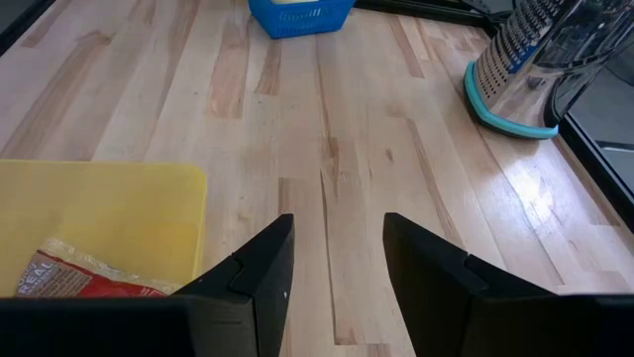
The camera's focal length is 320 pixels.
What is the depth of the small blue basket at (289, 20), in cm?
50.0
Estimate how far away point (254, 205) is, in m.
0.303
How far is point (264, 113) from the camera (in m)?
0.382
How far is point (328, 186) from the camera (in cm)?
33.2
